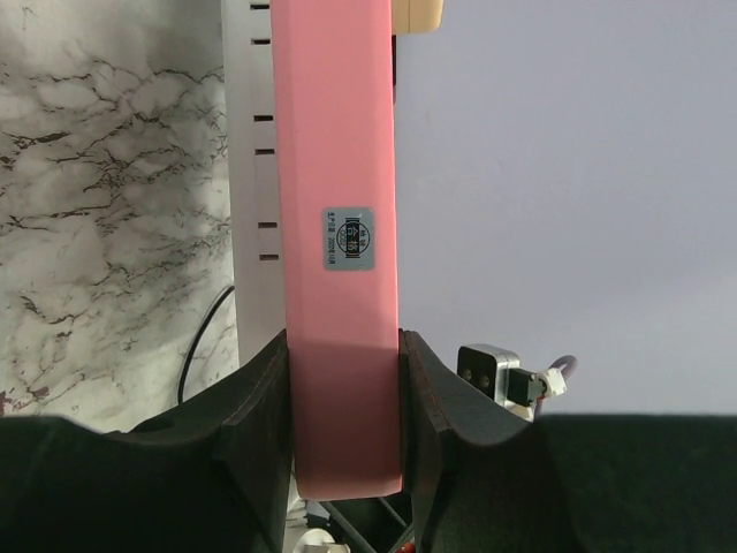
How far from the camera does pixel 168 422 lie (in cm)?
7.5

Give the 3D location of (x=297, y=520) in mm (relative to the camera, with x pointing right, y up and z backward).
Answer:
(-39, -124, -234)

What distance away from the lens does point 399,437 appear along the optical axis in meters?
0.122

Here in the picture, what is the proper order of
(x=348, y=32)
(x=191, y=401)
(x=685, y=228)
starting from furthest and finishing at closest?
(x=685, y=228) > (x=348, y=32) > (x=191, y=401)

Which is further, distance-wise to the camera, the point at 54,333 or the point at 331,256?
the point at 54,333

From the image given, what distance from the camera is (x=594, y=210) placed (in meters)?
0.689

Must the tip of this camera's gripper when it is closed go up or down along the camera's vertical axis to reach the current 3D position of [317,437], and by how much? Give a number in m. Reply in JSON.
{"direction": "down", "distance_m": 0.022}

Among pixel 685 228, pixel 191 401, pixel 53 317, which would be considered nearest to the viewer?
pixel 191 401

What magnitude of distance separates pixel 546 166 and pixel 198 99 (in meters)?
0.589

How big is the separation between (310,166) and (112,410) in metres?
0.171

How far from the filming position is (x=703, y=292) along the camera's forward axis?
0.688 meters

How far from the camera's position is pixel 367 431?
4.75 inches

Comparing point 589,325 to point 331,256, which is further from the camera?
point 589,325

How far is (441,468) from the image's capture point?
0.213 feet

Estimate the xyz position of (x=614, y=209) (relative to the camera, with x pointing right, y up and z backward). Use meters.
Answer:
(0.370, 0.111, -0.684)

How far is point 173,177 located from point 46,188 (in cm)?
7.3

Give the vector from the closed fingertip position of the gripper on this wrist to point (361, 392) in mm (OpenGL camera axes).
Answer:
(4, -10, 29)

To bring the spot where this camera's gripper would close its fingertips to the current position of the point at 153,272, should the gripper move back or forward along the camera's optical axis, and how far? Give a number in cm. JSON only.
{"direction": "forward", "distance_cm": 7.4}

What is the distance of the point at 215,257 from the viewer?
28.2 cm

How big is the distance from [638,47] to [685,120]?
0.414 feet

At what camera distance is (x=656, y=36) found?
2.107 feet

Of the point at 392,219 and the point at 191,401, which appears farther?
the point at 392,219

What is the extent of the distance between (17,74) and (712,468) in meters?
0.187

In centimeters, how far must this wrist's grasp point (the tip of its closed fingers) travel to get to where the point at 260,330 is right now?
7.4

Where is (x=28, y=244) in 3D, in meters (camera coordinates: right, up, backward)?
(-0.117, 0.013, -0.152)

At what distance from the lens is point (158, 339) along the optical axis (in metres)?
0.237

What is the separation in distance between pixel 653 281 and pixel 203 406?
0.767 m
